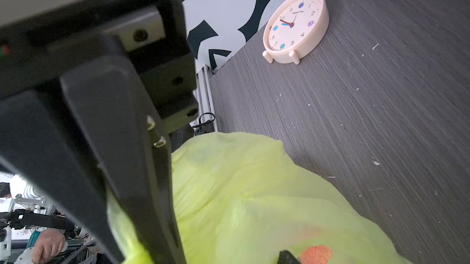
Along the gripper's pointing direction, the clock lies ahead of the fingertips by 0.373 m.
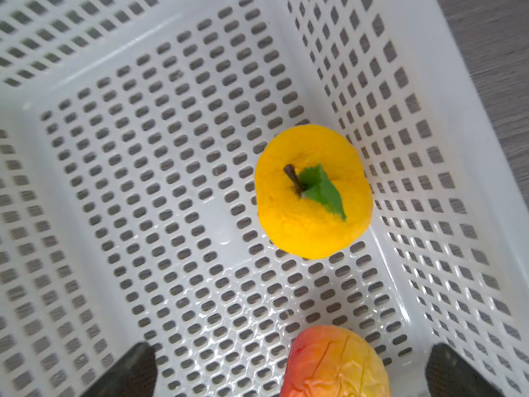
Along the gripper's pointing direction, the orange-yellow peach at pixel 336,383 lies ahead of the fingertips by 0.039 m.
